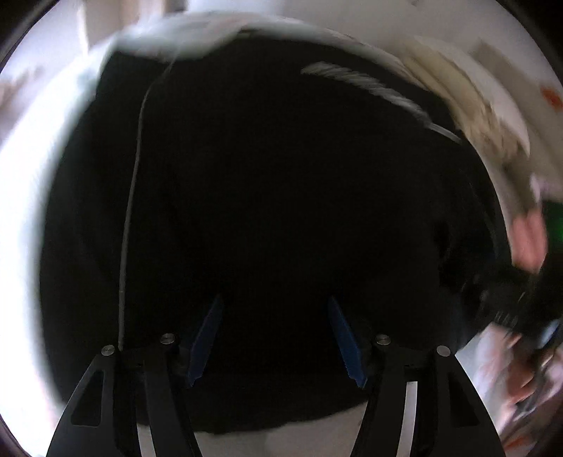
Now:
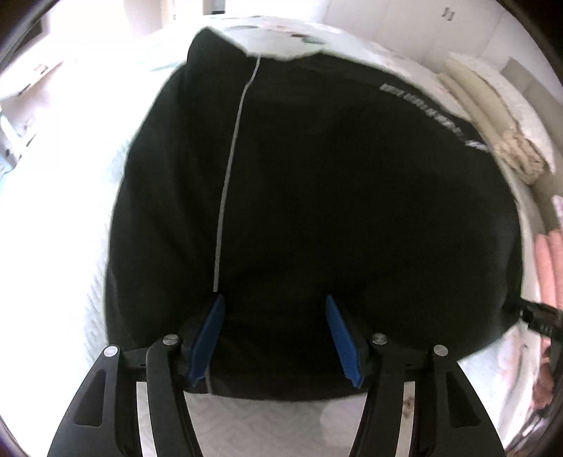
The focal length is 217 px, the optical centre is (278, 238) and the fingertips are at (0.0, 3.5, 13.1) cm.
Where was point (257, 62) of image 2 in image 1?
[168, 67]
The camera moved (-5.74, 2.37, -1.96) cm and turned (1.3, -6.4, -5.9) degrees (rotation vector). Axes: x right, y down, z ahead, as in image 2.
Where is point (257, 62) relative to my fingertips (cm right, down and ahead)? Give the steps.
Match in image 1: (168, 67)
Lens distortion: too large to triangulate
Depth by eye ≈ 17.3 cm
Right of the camera ≈ -2.3 cm
Down from the camera ≈ -18.7 cm
From the fingertips = (right, down, depth) - fingertips = (-2.3, -18.7, 17.3) - (0.0, 3.5, 13.1) = (-2.3, -22.2, 4.2) cm
Between the fingers? no
